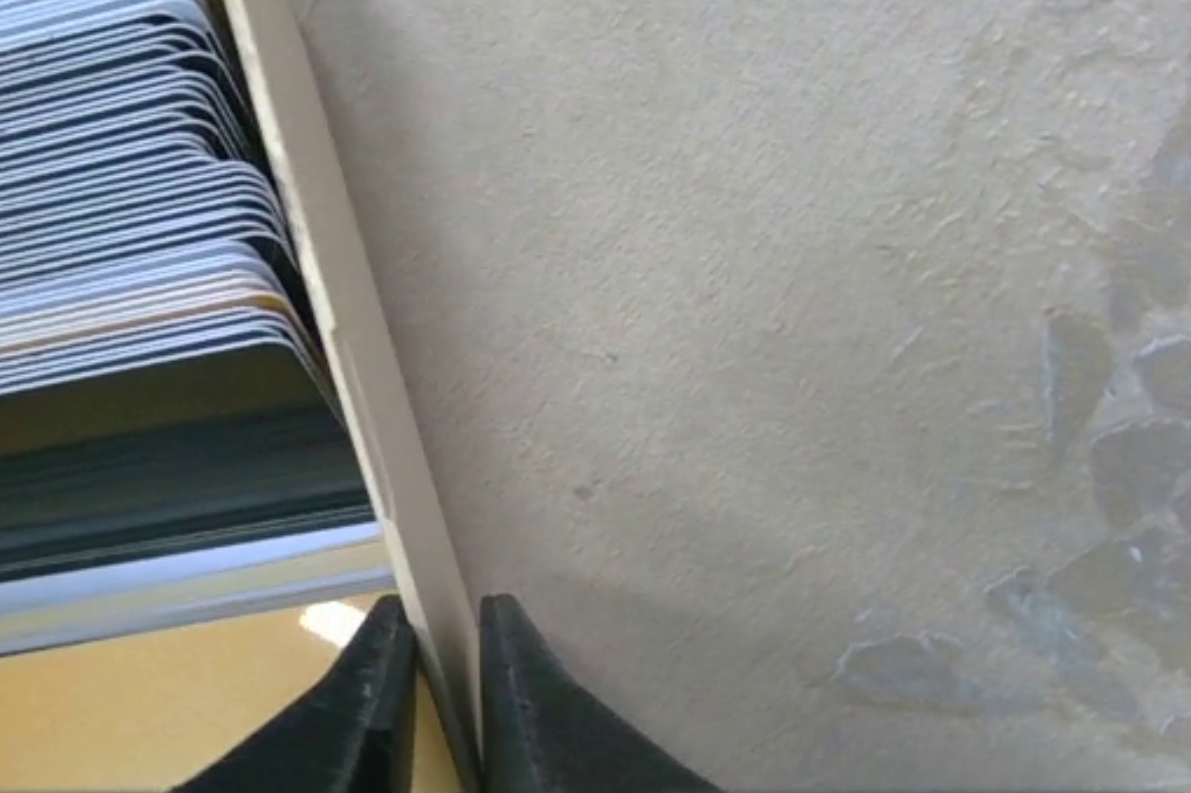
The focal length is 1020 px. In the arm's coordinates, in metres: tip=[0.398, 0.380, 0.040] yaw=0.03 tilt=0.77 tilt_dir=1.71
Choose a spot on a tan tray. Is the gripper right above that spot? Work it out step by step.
Tan tray: pixel (333, 305)
Where the gripper would land: (462, 580)
Error right in the image ≈ -0.014 m
Error up in the image ≈ 0.043 m
Image right, in the arm's axes = (cos(yaw), sin(yaw)) = (cos(0.03), sin(0.03)) = (1.000, 0.030)
Image up, in the arm's axes = (-sin(yaw), cos(yaw)) = (-0.030, 1.000)
Move = error right · image right + error up · image up = -0.014 · (1.000, 0.030) + 0.043 · (-0.030, 1.000) = (-0.015, 0.043) m
Goal = tip + move = (0.398, 0.380) + (-0.015, 0.043) = (0.383, 0.423) m
Length of the move = √((-0.015)² + 0.043²) = 0.046 m
Lined up (within 0.02 m)? 0.046 ≥ 0.02, so no
